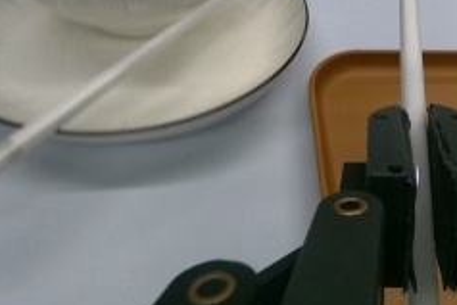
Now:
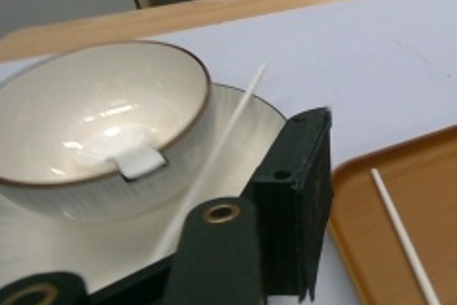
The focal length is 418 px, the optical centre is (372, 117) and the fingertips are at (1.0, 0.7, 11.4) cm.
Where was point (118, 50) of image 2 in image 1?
out of view
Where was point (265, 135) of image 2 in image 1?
[279, 4]
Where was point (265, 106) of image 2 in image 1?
out of view
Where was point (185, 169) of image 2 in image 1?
out of view
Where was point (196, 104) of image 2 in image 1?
out of view
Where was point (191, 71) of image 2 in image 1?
out of view
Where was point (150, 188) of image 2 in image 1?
out of view
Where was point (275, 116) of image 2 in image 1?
out of view
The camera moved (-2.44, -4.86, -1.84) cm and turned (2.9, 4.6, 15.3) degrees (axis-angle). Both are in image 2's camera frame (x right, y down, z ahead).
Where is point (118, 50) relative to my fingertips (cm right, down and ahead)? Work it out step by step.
Same point in image 1: out of view, so can't triangulate
Depth by eye ≈ 25.2 cm
Right of the camera ≈ -15.5 cm
Down from the camera ≈ -4.1 cm
Offset = (right, down, depth) - fingertips = (-15.5, -4.1, 25.2) - (1.0, 0.7, 11.4) = (-16.5, -4.8, 13.8) cm
Would the fingertips close on that exact spot? no
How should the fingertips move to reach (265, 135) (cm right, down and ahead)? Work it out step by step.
Same point in image 1: (279, 4)
Lens distortion: small
With the camera's turn undone = (279, 4) rotated by (-2.9, -4.6, -15.3) degrees = (220, 57)
Disparity in y = 57 - 135 = -78 px
Pixels from centre = 57 - 117 = -60 px
Depth = (focal length × move down - pixels from centre × move ahead) / disparity = (418 × (-4.86) - (-60) × (-1.84)) / (-78) = (-2031.48 - 110.4) / (-78) = -2141.88 / (-78) = 27.5 cm
Right of the camera = (x - centre x) × depth / focal length = (265 - 372) × 27.5 / 418 = -7.0 cm
Down from the camera = (y - centre y) × depth / focal length = (135 - 117) × 27.5 / 418 = 1.2 cm
Offset = (right, down, depth) - fingertips = (-7.0, 1.2, 27.5) - (1.0, 0.7, 11.4) = (-8.0, 0.5, 16.1) cm
Would the fingertips close on that exact spot? no
